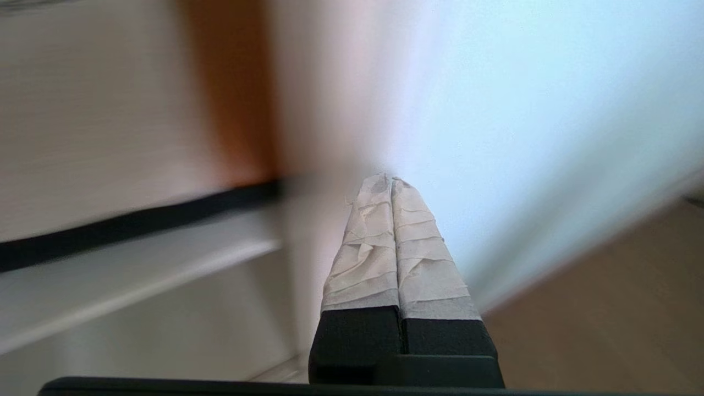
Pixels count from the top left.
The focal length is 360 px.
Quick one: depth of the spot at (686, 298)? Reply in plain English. 108.2cm, roughly.
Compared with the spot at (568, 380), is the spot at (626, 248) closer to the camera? no
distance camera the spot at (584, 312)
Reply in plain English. The spot at (584, 312) sits about 100.5cm away.
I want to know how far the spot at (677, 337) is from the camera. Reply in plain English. Roughly 100.2cm from the viewpoint.
